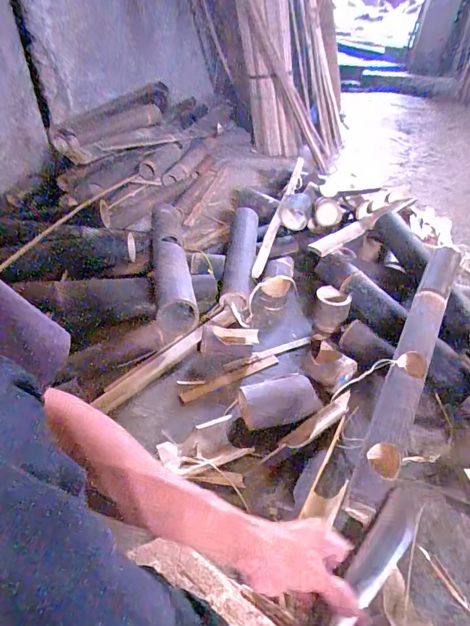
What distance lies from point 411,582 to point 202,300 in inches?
26.25

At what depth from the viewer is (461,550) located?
0.556m

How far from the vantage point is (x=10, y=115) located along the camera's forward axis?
1.097 m

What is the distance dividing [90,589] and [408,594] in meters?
0.426

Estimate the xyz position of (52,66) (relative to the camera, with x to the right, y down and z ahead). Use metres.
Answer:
(-0.642, -0.870, 1.365)

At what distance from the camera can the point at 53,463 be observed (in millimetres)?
328

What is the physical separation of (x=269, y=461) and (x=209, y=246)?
0.640m

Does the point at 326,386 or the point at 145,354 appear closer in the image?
the point at 326,386

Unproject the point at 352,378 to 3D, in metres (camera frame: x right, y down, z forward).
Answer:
(0.224, 0.125, 0.740)

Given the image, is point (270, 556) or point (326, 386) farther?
point (326, 386)

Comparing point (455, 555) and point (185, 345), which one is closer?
point (455, 555)

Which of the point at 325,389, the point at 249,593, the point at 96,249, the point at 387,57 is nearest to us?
the point at 249,593

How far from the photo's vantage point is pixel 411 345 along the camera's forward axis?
771 mm

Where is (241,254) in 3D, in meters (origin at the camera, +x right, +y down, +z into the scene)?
(0.017, -0.151, 1.008)

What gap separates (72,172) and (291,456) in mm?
962

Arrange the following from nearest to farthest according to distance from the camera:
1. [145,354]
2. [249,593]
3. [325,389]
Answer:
[249,593] → [325,389] → [145,354]

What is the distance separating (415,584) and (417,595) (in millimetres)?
12

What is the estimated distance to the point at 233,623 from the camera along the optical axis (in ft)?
1.528

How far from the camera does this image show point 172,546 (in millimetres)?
508

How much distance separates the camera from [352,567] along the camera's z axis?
398mm

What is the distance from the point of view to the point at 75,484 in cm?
33.8

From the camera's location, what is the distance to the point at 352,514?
1.937 ft

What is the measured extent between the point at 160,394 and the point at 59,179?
28.92 inches
